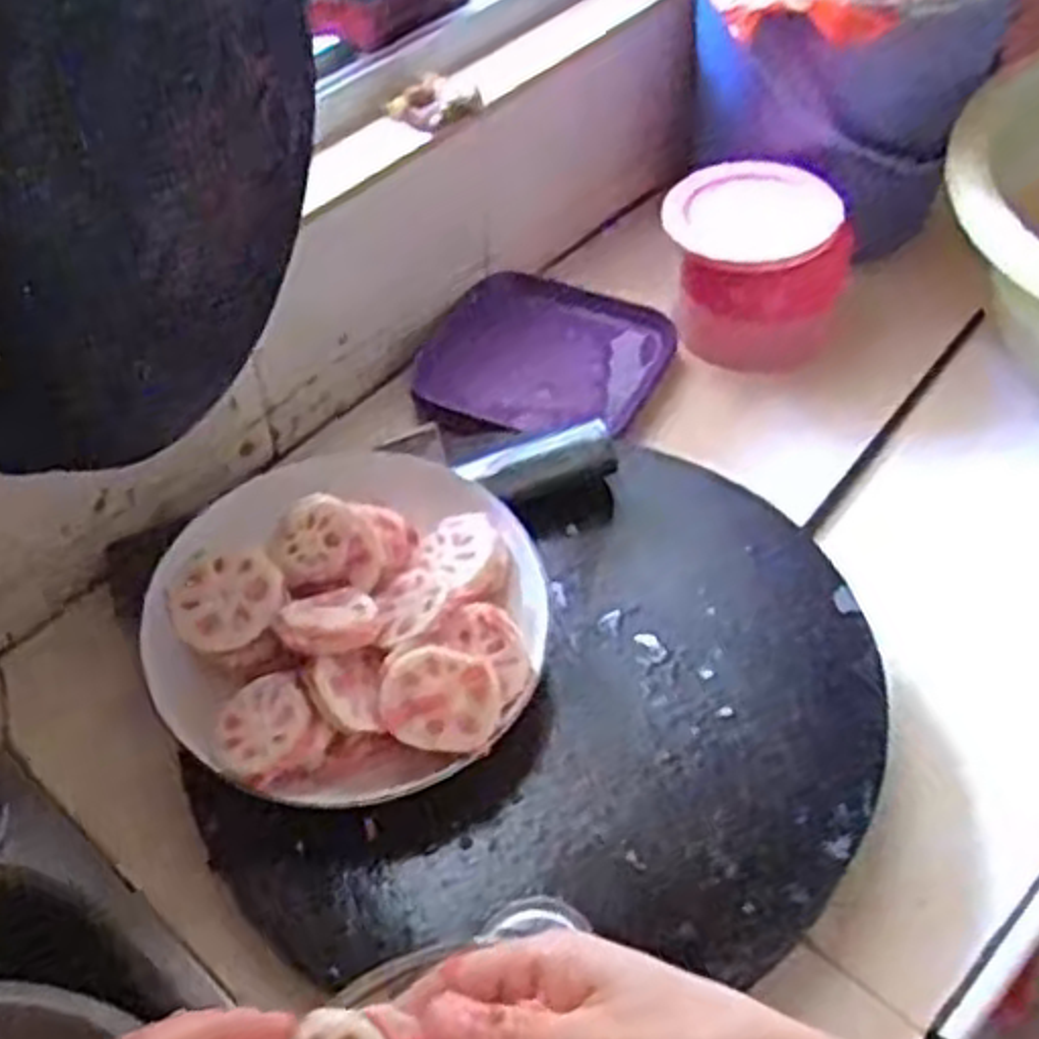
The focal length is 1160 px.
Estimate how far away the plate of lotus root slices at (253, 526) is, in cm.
55.2
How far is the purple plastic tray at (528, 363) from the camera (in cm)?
77.1
